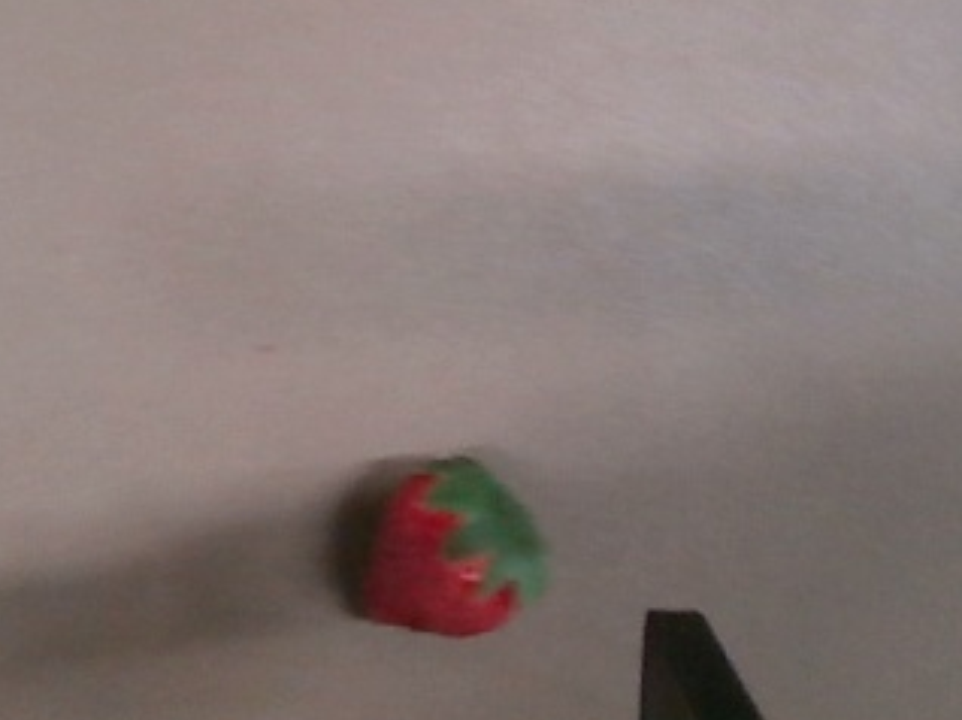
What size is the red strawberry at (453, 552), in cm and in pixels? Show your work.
Physical size ≈ 3.1 cm
Edges: (453, 458), (453, 633)
Apparent size = 633 - 458 = 175 px
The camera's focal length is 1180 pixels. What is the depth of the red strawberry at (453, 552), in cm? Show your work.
Distance = focal length * physical size / apparent size = 1180 * 3.1 / 175 = 20.9 cm
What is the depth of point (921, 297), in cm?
25.9
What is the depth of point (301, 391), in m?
0.229
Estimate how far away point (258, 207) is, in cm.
22.7
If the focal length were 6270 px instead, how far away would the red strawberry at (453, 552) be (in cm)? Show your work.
Distance = focal length * physical size / apparent size = 6270 * 3.1 / 175 = 111.1 cm
